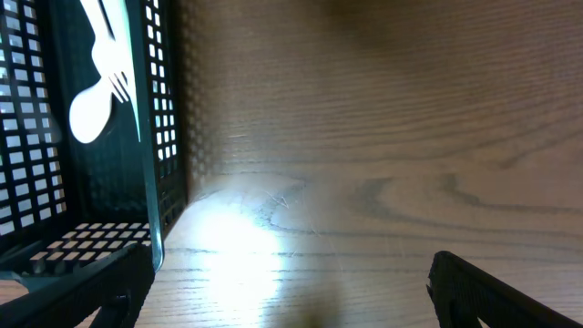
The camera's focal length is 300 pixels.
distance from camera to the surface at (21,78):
224 millimetres
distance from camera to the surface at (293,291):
290 millimetres
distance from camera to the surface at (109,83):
254 millimetres
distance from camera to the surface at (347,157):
267 millimetres
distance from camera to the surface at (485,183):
268 millimetres
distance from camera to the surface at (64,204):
262 millimetres
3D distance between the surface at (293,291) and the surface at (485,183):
206 millimetres
